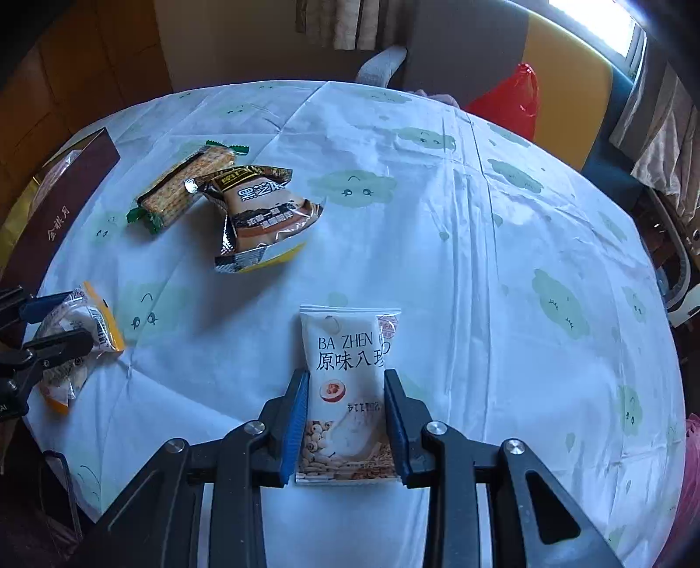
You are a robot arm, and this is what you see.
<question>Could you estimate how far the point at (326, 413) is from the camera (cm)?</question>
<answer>10.9</answer>
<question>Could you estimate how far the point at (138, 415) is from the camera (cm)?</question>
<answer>10.7</answer>
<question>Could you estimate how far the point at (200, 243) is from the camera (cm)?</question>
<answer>16.0</answer>
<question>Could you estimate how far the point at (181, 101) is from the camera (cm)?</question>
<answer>28.8</answer>
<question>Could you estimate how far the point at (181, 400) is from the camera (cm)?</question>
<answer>11.5</answer>
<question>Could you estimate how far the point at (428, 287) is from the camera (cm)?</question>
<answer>15.3</answer>
